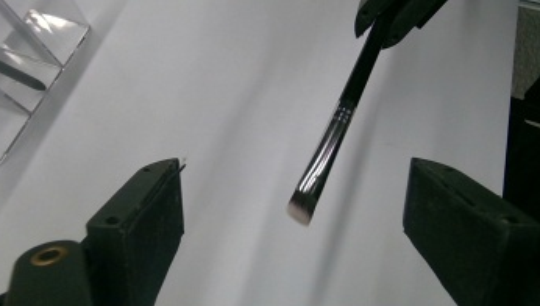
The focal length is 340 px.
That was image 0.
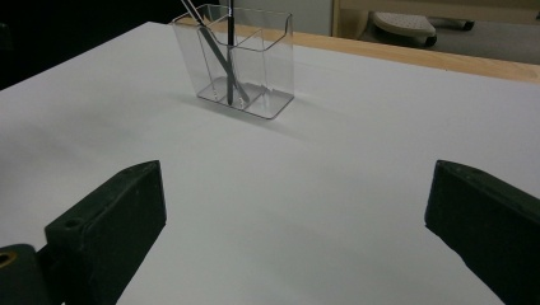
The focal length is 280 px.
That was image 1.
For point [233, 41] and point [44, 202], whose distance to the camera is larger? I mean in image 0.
Probably point [233, 41].
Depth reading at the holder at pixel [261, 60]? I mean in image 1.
Looks like 0.272 m.
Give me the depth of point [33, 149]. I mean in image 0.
Approximately 0.220 m.
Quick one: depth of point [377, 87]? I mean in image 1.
Depth: 0.354 m.
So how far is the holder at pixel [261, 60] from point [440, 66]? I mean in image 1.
~0.298 m
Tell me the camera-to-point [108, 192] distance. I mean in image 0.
Somewhere near 0.209 m.
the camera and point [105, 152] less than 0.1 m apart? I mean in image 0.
no
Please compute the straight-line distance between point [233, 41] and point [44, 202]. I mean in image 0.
I'd say 0.169 m.
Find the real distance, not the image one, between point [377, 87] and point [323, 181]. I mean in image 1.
0.173 m
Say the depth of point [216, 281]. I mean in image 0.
Around 0.190 m.
